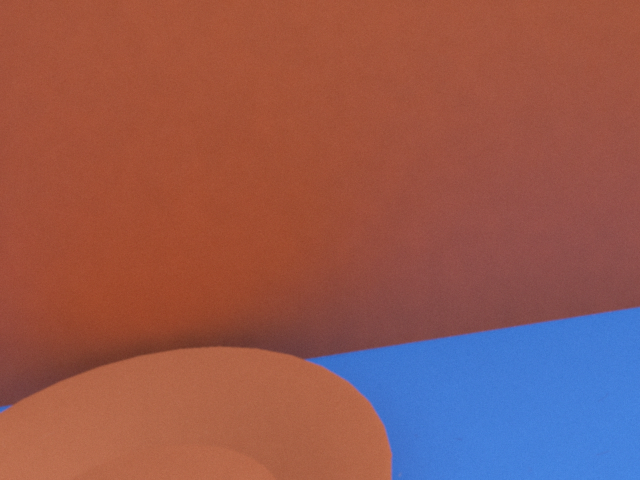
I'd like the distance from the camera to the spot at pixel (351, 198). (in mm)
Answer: It's about 661 mm away.
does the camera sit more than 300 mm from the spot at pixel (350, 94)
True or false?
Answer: true
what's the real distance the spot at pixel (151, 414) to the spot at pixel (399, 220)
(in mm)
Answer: About 118 mm.
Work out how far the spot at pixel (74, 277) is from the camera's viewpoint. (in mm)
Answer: Roughly 687 mm from the viewpoint.
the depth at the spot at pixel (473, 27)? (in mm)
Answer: About 621 mm from the camera.
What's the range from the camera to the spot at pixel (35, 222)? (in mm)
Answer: About 675 mm.
